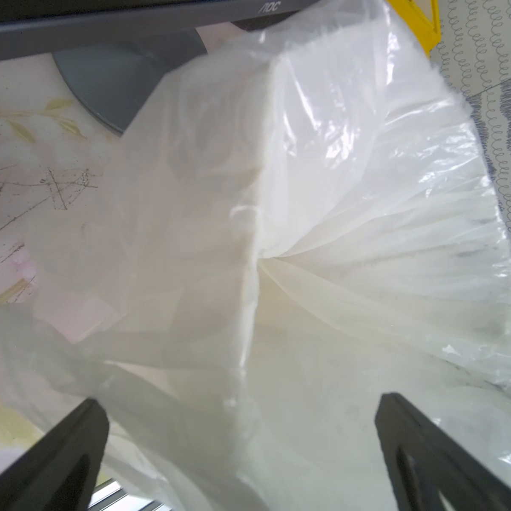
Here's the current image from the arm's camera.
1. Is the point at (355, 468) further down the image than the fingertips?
Yes.
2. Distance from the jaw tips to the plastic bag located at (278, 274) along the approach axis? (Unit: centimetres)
18.3 cm.
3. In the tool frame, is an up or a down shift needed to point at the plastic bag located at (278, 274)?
Down.
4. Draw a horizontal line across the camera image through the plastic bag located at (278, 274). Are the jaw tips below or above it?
Below.
